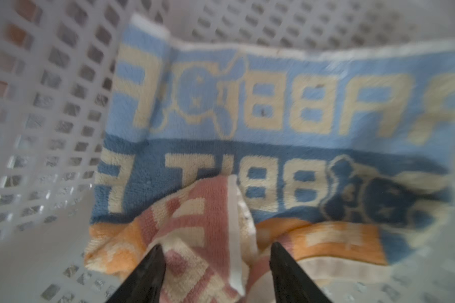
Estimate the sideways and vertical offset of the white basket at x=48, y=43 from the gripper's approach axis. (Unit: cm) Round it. left by 7, up by 10
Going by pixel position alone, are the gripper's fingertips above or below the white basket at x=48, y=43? below
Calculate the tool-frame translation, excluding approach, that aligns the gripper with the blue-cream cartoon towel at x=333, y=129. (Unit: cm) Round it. right by 9, up by 5
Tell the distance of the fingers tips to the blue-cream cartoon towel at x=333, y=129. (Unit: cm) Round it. 12
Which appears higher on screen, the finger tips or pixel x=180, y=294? the finger tips
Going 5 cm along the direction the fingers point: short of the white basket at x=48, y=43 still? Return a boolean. false
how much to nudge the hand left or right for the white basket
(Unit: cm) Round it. left by 7
